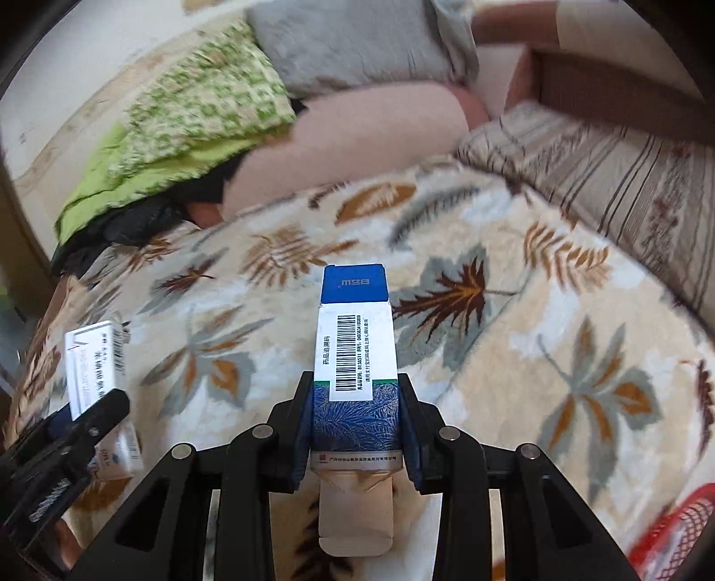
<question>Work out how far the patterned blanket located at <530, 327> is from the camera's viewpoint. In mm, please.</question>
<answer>209</answer>
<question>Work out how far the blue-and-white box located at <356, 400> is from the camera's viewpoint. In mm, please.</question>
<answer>103</answer>
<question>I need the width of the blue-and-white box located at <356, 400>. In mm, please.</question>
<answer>34</answer>
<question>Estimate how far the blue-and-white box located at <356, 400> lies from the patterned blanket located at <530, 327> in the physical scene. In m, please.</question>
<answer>0.191</answer>
